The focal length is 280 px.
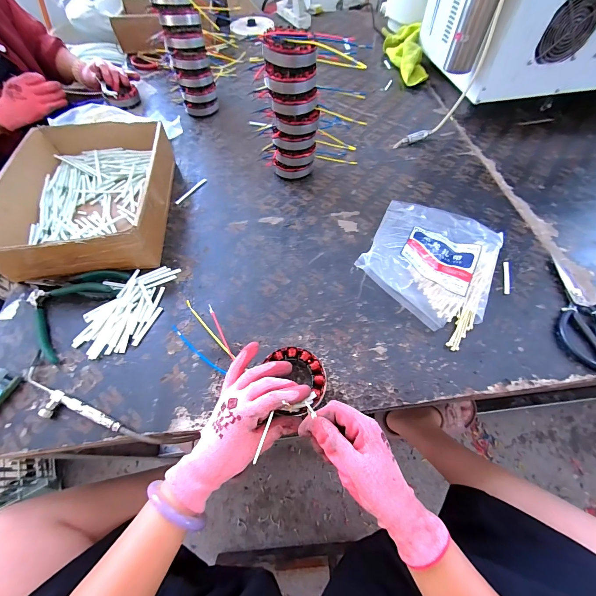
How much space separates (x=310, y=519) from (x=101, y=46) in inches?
69.45

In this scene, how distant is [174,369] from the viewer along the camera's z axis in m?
0.391

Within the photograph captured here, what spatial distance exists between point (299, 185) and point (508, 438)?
93.0cm

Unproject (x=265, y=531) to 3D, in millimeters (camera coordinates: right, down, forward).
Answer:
(-86, 614, 740)

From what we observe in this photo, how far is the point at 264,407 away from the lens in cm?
29.7

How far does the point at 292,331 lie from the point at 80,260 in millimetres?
347

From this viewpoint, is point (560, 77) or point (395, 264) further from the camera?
point (560, 77)

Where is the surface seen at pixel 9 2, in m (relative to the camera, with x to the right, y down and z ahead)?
(-0.728, -0.747, 0.710)

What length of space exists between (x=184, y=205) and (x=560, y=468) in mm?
1177

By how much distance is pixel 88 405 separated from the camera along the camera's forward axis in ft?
1.178

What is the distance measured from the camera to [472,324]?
0.417 metres

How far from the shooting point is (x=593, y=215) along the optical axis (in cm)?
54.7

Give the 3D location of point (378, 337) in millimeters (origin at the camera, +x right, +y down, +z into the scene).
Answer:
(118, 58, 414)

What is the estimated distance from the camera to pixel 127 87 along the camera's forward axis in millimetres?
741

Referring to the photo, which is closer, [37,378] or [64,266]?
[37,378]

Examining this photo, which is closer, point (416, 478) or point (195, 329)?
point (195, 329)

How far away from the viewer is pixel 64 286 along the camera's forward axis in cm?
43.8

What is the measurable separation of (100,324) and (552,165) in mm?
936

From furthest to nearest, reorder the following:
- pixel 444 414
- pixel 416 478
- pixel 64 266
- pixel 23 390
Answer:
pixel 416 478, pixel 444 414, pixel 64 266, pixel 23 390

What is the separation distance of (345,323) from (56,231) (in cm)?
52.5

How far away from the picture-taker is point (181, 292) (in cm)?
45.5

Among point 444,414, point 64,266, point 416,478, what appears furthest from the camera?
point 416,478

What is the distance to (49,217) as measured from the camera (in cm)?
50.7
